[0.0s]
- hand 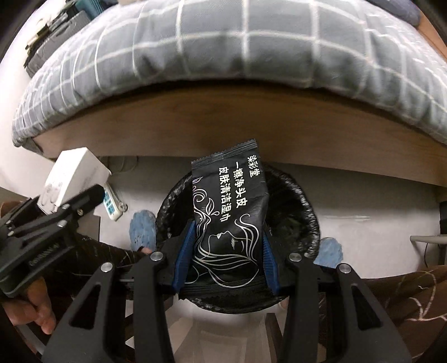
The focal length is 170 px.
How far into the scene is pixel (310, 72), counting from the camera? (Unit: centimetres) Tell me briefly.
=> Pixel (310, 72) has a depth from the camera of 9.6 centimeters.
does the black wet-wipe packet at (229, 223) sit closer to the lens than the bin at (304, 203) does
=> yes
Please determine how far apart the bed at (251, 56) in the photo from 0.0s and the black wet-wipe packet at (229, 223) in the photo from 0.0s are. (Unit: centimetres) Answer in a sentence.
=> The 3D distance between the bed at (251, 56) in the photo from 0.0s and the black wet-wipe packet at (229, 223) in the photo from 0.0s comes to 11.4 centimeters.
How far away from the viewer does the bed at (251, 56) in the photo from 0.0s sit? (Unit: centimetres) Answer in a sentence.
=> The distance from the camera to the bed at (251, 56) in the photo from 0.0s is 9.6 centimeters.
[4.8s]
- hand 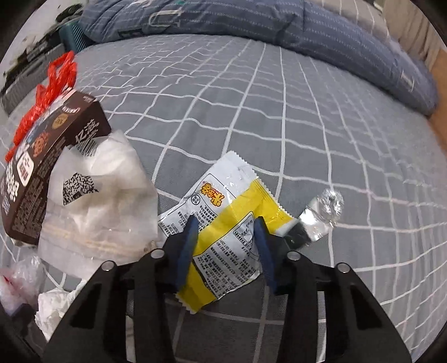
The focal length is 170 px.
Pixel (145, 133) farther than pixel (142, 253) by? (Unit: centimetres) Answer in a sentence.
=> Taking pixel (142, 253) as the reference, pixel (145, 133) is farther away by 5.8 centimeters.
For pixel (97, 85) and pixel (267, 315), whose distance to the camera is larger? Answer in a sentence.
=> Ranking pixel (97, 85) and pixel (267, 315) by depth, the farther comes out as pixel (97, 85).
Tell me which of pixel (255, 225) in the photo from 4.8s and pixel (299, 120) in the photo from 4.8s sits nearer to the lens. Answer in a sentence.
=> Between pixel (255, 225) in the photo from 4.8s and pixel (299, 120) in the photo from 4.8s, the one closer to the camera is pixel (255, 225) in the photo from 4.8s.
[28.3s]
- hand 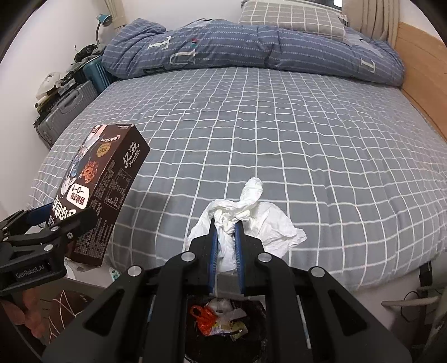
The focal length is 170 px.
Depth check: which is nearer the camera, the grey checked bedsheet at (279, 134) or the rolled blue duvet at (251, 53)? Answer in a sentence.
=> Looking at the grey checked bedsheet at (279, 134) and the rolled blue duvet at (251, 53), what sits nearer the lens is the grey checked bedsheet.
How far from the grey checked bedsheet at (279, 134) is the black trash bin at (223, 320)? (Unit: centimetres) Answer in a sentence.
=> A string stretched from the black trash bin at (223, 320) to the grey checked bedsheet at (279, 134) would measure 63.2 centimeters.
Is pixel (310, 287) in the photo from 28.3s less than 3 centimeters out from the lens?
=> no
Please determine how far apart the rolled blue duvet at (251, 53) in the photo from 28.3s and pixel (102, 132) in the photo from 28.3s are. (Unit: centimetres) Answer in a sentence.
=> The actual distance between the rolled blue duvet at (251, 53) in the photo from 28.3s and pixel (102, 132) in the photo from 28.3s is close to 73.0 centimeters.
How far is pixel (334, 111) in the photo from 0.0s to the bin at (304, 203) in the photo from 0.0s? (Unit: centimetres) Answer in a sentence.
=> The straight-line distance between pixel (334, 111) in the photo from 0.0s and the bin at (304, 203) in the photo from 0.0s is 16.8 centimeters.
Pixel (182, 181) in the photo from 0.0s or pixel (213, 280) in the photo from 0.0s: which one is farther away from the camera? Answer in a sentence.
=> In terms of distance to the camera, between pixel (182, 181) in the photo from 0.0s and pixel (213, 280) in the photo from 0.0s the larger belongs to pixel (182, 181) in the photo from 0.0s.
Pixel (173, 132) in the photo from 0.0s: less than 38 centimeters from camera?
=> yes
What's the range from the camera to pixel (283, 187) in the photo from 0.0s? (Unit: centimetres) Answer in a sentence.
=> From the lens, pixel (283, 187) in the photo from 0.0s is about 29.6 centimeters away.
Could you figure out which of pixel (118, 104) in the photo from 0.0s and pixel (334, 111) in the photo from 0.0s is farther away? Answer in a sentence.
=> Comparing how far pixel (118, 104) in the photo from 0.0s and pixel (334, 111) in the photo from 0.0s are from the camera, the farther is pixel (118, 104) in the photo from 0.0s.
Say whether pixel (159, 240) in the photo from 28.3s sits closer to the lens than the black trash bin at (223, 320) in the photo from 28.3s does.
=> yes
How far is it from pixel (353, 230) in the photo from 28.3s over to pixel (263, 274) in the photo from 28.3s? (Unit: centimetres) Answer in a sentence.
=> The actual distance between pixel (353, 230) in the photo from 28.3s and pixel (263, 274) in the photo from 28.3s is close to 23.8 centimeters.
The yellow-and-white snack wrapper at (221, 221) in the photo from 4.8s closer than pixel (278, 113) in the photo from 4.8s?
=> yes
